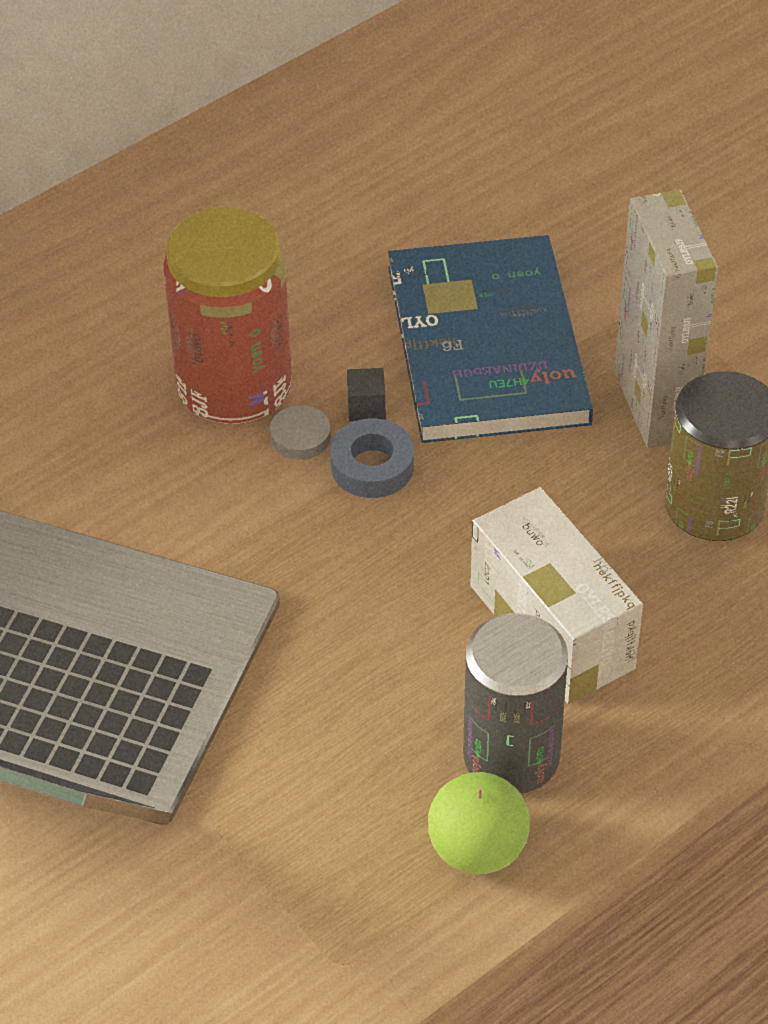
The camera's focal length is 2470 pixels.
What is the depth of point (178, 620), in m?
1.745
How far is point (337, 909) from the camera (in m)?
1.607
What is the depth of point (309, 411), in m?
1.874
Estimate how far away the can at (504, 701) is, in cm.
159.7
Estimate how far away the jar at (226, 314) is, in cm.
191.0
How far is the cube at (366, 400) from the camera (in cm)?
186.5
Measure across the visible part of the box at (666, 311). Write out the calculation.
Physical span: about 20.0 cm
Edge pixels: (654, 446), (677, 190)
Span in the image = sqrt((677 - 654)^2 + (446 - 190)^2) = 257 px
